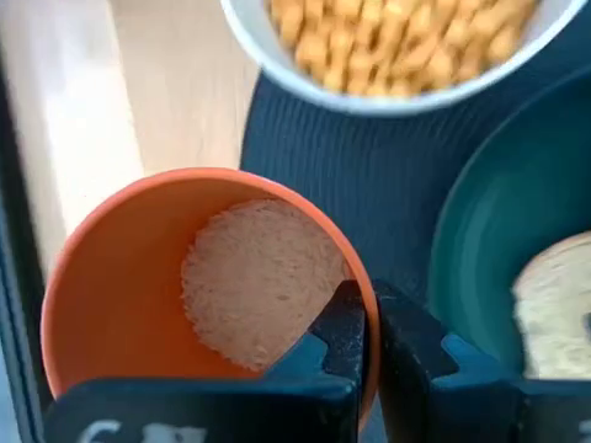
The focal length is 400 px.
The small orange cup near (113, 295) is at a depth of 11.3 centimetres.
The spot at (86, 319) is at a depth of 10.5 centimetres.
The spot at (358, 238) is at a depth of 22.2 centimetres.
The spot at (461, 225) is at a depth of 18.7 centimetres.
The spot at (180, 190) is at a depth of 10.0 centimetres.
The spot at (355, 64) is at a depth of 18.0 centimetres.
